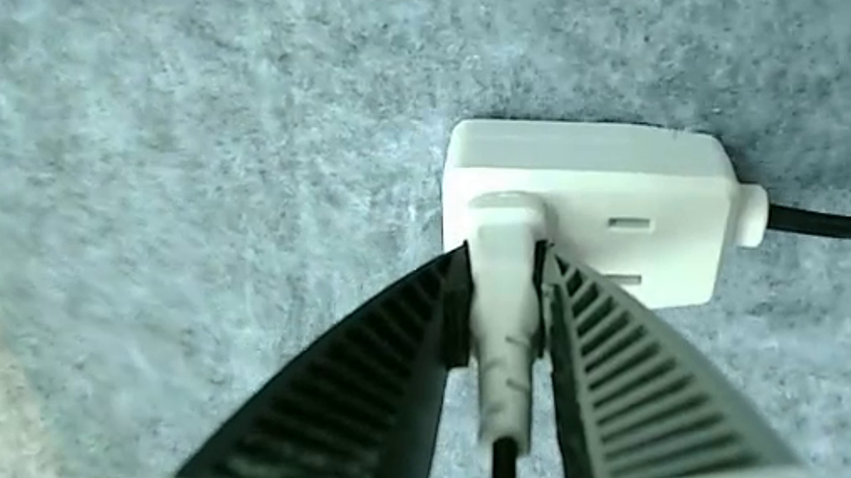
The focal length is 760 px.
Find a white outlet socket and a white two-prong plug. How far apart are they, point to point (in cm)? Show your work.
White outlet socket: at (650, 188), depth ≈ 12.9 cm
White two-prong plug: at (509, 331), depth ≈ 11.7 cm
Difference across the image ≈ 3.2 cm
Depth difference = 12.9 − 11.7 = 1.2 cm
Distance = √(difference across the image² + depth difference²) = √(3.2² + 1.2²) = 3.4 cm
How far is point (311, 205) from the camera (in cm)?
14.9
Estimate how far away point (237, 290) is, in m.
0.16
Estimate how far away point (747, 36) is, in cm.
13.2
